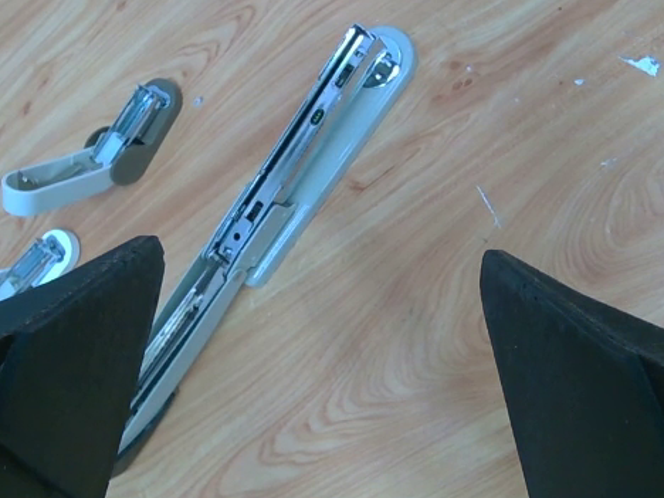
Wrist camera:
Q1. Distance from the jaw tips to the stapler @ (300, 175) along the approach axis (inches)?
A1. 4.1 in

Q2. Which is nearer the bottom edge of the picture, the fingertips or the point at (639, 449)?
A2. The point at (639, 449)

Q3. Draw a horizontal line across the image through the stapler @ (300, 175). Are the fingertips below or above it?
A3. Below

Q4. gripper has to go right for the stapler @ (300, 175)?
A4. No

